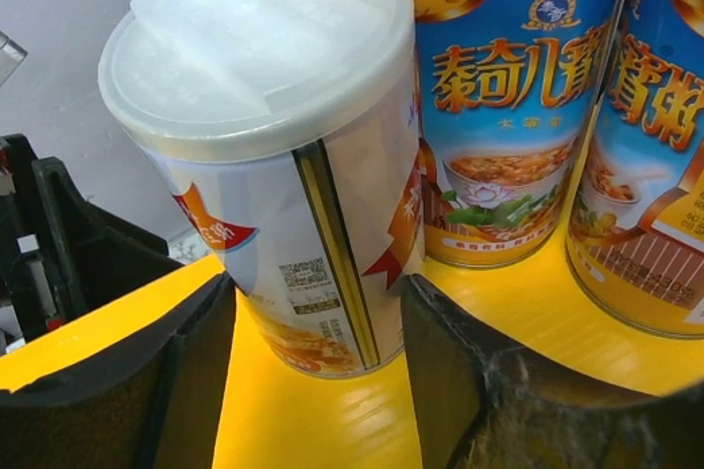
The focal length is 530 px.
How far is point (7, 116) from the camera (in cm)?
51.6
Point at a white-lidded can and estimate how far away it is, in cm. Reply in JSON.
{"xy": [270, 147], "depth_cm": 9.5}
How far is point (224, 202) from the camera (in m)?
0.106
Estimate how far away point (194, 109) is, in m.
0.096
